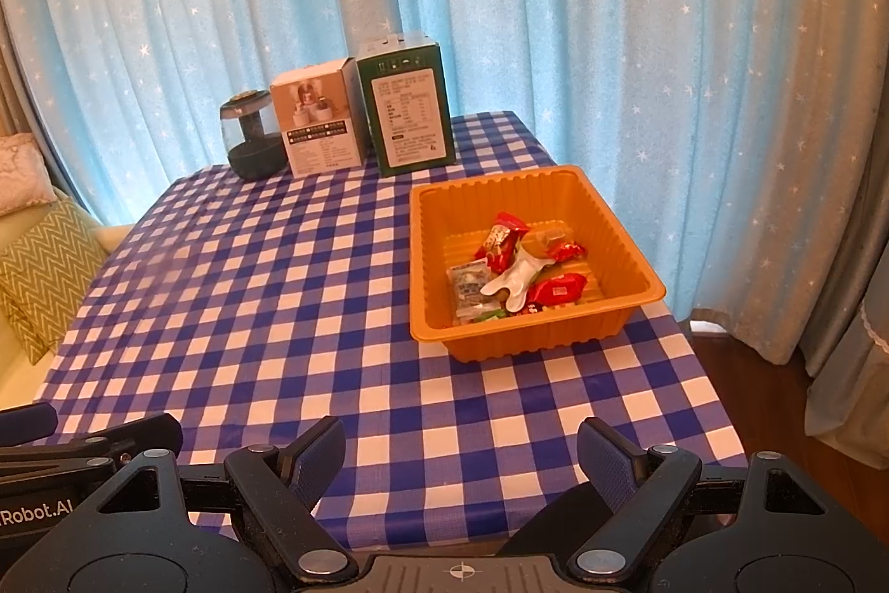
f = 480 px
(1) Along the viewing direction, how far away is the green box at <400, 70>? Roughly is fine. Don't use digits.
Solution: six hundred forty-three millimetres
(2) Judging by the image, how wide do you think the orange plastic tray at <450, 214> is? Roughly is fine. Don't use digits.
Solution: two hundred fifteen millimetres
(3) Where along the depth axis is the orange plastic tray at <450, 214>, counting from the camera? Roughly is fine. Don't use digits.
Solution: five hundred eighty millimetres
